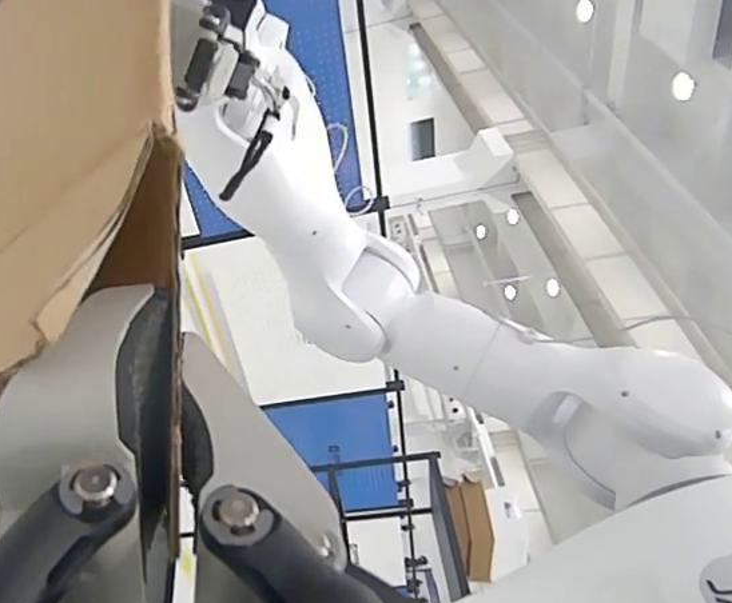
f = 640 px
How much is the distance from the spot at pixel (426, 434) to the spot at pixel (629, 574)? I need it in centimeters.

roughly 450.4cm

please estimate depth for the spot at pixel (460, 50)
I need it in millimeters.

roughly 6913mm

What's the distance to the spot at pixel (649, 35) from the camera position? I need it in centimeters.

roughly 544.0cm

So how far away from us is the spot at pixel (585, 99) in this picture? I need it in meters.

roughly 6.125m

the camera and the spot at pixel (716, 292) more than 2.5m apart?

yes

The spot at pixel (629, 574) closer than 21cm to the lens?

no

